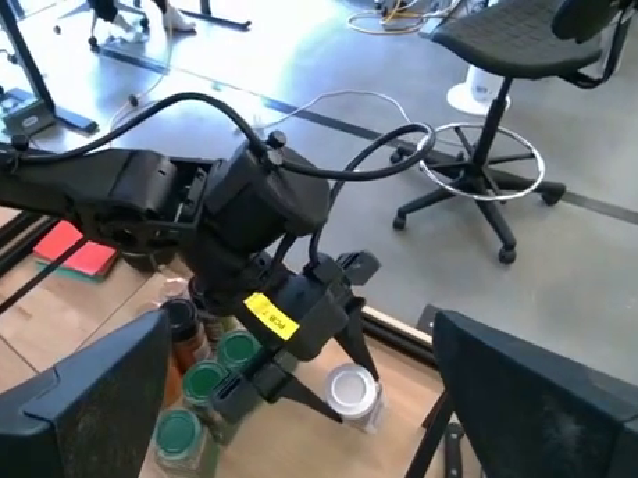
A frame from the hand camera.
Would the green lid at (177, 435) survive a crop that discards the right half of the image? Yes
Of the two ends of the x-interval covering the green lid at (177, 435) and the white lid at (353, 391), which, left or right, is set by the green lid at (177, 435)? Left
